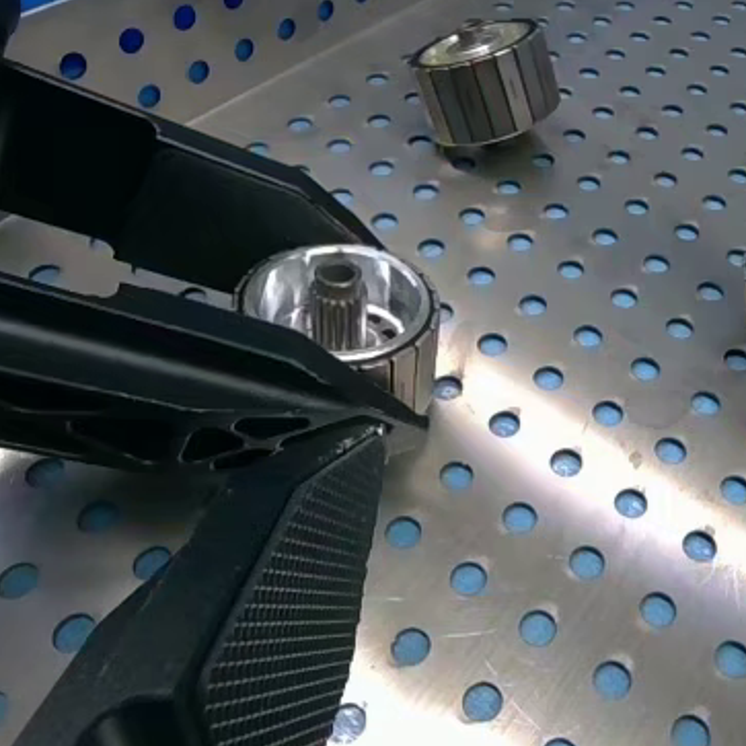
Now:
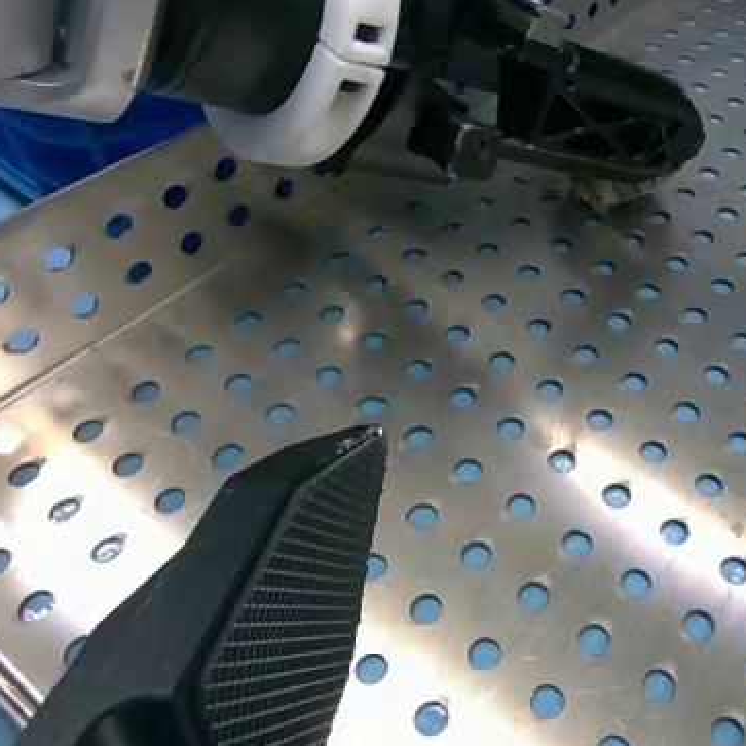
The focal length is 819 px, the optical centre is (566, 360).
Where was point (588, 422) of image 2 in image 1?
[479, 347]
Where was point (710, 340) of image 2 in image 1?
[618, 262]
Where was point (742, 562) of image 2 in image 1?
[640, 494]
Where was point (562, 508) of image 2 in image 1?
[442, 438]
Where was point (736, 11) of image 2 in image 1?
out of view
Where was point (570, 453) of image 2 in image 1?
[456, 379]
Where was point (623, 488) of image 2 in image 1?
[512, 416]
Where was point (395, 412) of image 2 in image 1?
hidden
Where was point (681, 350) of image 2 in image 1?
[586, 272]
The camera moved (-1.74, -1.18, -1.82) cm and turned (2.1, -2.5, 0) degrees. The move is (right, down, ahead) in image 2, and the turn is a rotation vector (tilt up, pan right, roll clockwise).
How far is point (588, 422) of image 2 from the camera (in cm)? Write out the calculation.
Same point in image 1: (479, 347)
Lens distortion: small
Without the rotation = (479, 347) rotated by (-2.1, 2.5, 0) degrees = (515, 377)
Disparity in x = 515 - 588 = -73 px
Pixels from centre = 515 - 566 = -51 px
Depth = (focal length * move right - pixels from centre * move ahead) / disparity = (819 * (-1.74) - (-51) * (-1.82)) / (-73) = (-1425.06 - 92.82) / (-73) = -1517.88 / (-73) = 20.8 cm
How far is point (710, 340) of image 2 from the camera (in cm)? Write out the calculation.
Same point in image 1: (618, 262)
Lens distortion: small
Without the rotation = (618, 262) rotated by (-2.1, 2.5, 0) degrees = (654, 292)
Disparity in x = 654 - 710 = -56 px
Pixels from centre = 654 - 566 = 88 px
Depth = (focal length * move right - pixels from centre * move ahead) / disparity = (819 * (-1.74) - 88 * (-1.82)) / (-56) = (-1425.06 - (-160.16)) / (-56) = -1264.9 / (-56) = 22.6 cm
